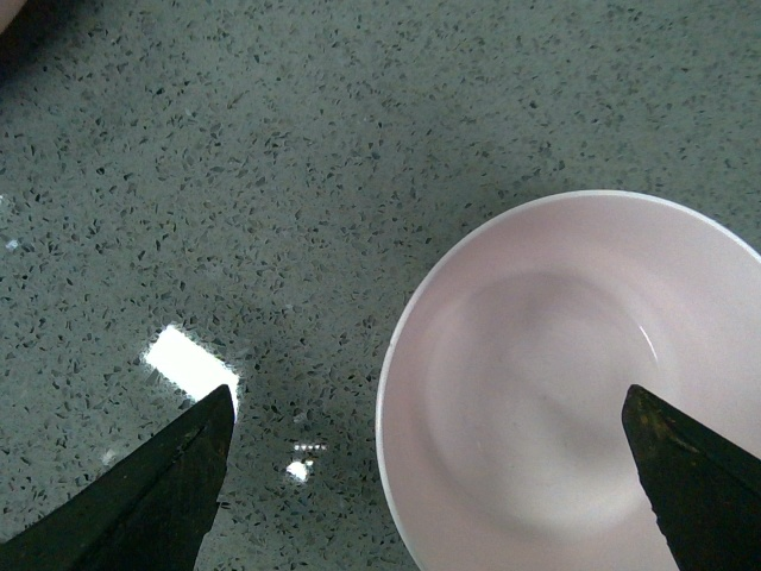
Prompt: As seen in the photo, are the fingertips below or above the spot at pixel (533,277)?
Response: below

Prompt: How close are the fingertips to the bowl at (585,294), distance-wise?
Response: 3.3 inches

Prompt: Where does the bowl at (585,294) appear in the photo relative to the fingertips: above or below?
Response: above

